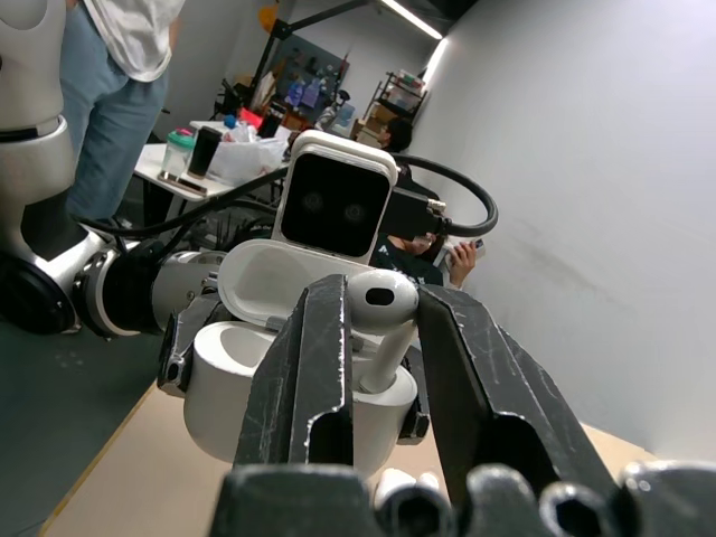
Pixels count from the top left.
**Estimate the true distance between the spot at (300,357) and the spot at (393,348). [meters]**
0.046 meters

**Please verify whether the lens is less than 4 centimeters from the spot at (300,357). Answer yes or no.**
No

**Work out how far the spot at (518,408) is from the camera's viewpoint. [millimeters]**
61 millimeters

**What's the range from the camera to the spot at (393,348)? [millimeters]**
109 millimeters

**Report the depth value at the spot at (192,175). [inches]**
60.0 inches

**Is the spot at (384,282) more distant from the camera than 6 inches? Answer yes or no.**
No

